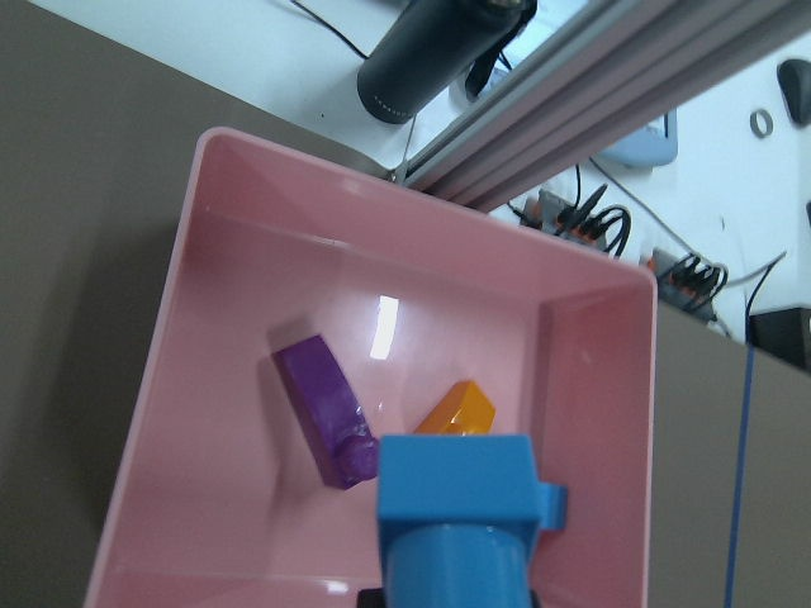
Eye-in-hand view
Which horizontal direction does the orange block near [465, 412] take toward the purple block near [342, 442] in this image, right or left?
left
in the photo, does the black bottle near [437, 37] have to go down or up to get to the purple block near [342, 442]?
down
Ignoring horizontal offset, is the black bottle near [437, 37] down or up from the orange block near [465, 412] in the frame?
up
